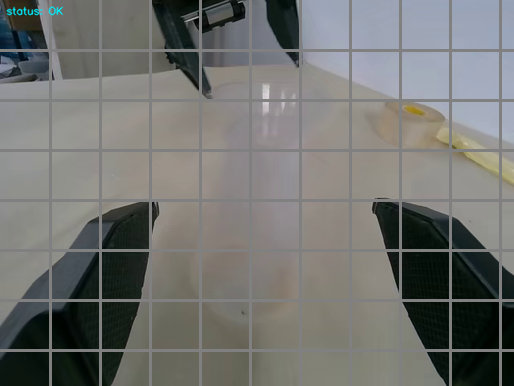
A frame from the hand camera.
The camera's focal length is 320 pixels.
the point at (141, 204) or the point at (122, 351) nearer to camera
the point at (122, 351)
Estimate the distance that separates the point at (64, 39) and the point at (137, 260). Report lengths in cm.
114.8 centimetres
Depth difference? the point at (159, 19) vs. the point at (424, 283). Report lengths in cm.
14.4 centimetres
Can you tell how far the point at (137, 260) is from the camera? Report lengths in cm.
8.3 centimetres
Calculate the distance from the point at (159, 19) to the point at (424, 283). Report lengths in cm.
22.8 centimetres
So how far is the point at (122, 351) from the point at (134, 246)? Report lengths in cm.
2.5 centimetres
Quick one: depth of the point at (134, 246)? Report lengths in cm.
8.2 centimetres
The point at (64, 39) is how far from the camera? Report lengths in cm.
96.6 centimetres
